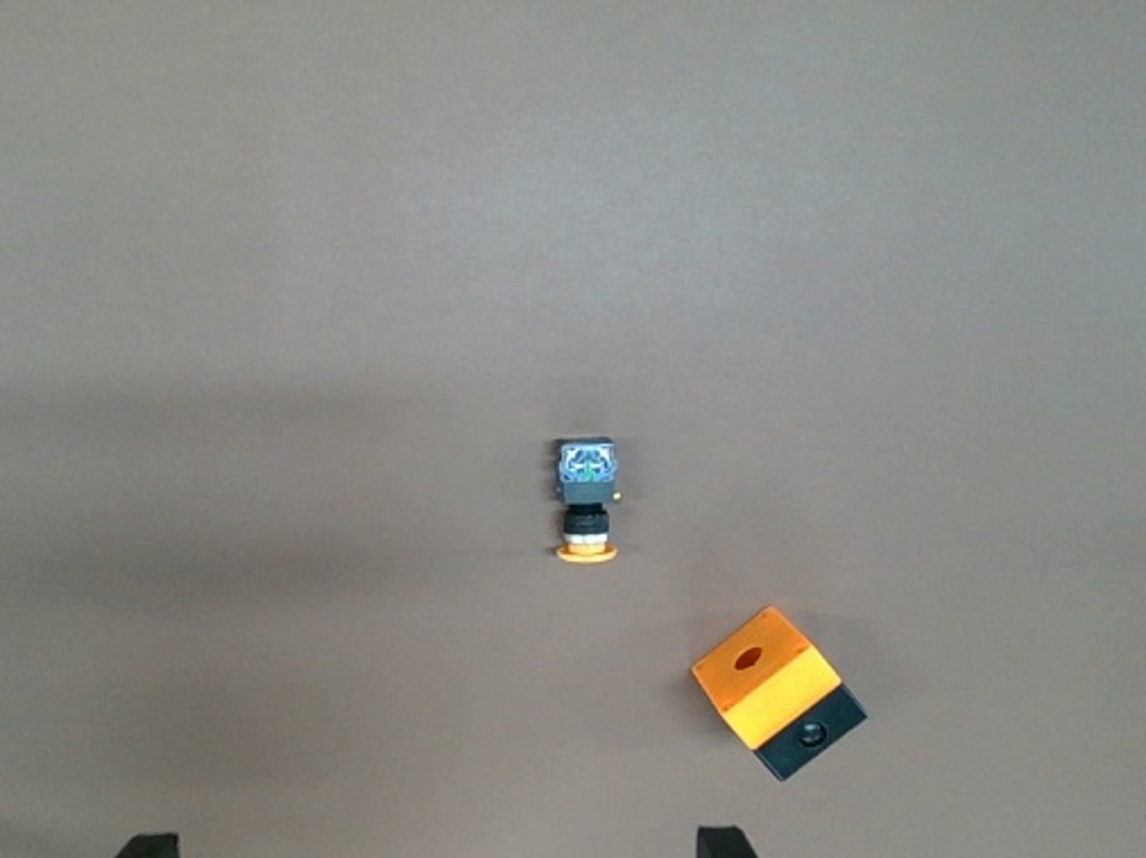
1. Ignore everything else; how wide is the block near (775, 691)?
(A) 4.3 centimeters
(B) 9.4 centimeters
B
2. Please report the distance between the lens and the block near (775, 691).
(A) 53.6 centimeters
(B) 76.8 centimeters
A
